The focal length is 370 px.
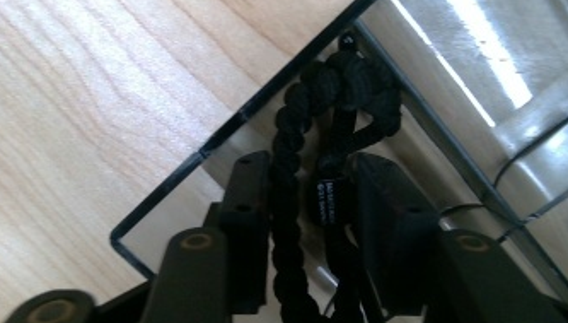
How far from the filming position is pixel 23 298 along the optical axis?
126mm

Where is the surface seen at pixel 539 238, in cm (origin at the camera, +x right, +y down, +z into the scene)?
(7.7, 2.3, 11.1)

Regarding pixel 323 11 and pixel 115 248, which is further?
pixel 115 248

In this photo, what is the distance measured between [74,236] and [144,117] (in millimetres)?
48

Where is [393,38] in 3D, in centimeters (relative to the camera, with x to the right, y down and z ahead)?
(2.9, -3.2, 9.8)

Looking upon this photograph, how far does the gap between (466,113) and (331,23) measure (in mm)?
44

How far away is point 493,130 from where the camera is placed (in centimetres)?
10.3

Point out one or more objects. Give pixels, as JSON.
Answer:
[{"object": "black braided bracelet", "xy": [323, 137]}, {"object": "black braided cord", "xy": [285, 217]}]

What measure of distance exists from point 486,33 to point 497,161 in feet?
0.115

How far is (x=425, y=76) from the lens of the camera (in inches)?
3.93

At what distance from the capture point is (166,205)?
0.115 meters

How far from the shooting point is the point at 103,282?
123mm

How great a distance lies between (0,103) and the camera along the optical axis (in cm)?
10.8

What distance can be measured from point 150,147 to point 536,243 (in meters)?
0.119

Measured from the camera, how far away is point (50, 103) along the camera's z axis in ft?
0.353

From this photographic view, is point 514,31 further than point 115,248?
No

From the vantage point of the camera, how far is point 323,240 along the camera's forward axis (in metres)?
0.098
